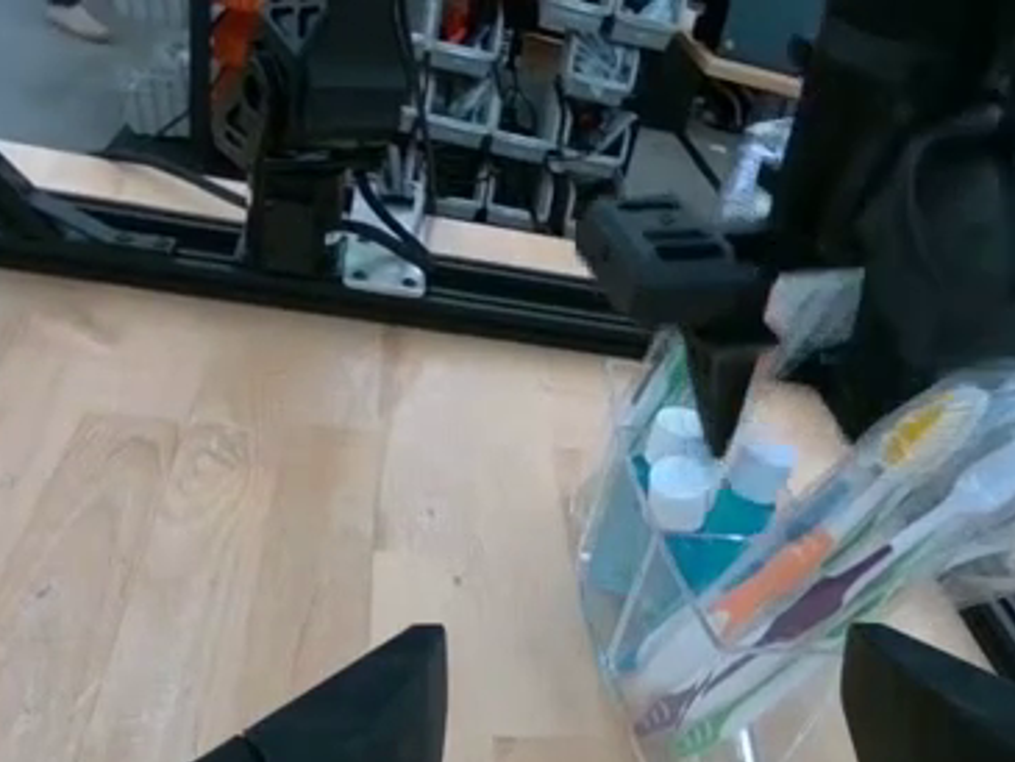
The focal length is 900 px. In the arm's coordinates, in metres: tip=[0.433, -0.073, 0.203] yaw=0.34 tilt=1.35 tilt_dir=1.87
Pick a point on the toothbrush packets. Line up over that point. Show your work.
Toothbrush packets: pixel (971, 476)
Going straight down, the gripper lands: below the image
Offset right in the image ≈ 0.113 m
Offset up in the image ≈ 0.130 m
Image right, in the arm's axes = (cos(yaw), sin(yaw)) = (cos(0.34), sin(0.34)) = (0.943, 0.333)
Image up, in the arm's axes = (-sin(yaw), cos(yaw)) = (-0.333, 0.943)
Move = offset right × image right + offset up × image up = 0.113 × (0.943, 0.333) + 0.130 × (-0.333, 0.943) = (0.063, 0.160) m
Target = tip + move = (0.433, -0.073) + (0.063, 0.160) = (0.496, 0.087) m
Distance to move = √(0.063² + 0.160²) = 0.172 m
Lined up before the move (within 0.02 m)? 0.172 ≥ 0.02, so no
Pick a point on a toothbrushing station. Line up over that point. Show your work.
Toothbrushing station: pixel (693, 730)
Going straight down, the gripper lands: below the image
Offset right in the image ≈ 0.076 m
Offset up in the image ≈ 0.150 m
Image right, in the arm's axes = (cos(yaw), sin(yaw)) = (cos(0.34), sin(0.34)) = (0.943, 0.333)
Image up, in the arm's axes = (-sin(yaw), cos(yaw)) = (-0.333, 0.943)
Move = offset right × image right + offset up × image up = 0.076 × (0.943, 0.333) + 0.150 × (-0.333, 0.943) = (0.022, 0.167) m
Target = tip + move = (0.433, -0.073) + (0.022, 0.167) = (0.455, 0.094) m
Distance to move = √(0.022² + 0.167²) = 0.168 m
Lined up before the move (within 0.02 m)? 0.168 ≥ 0.02, so no
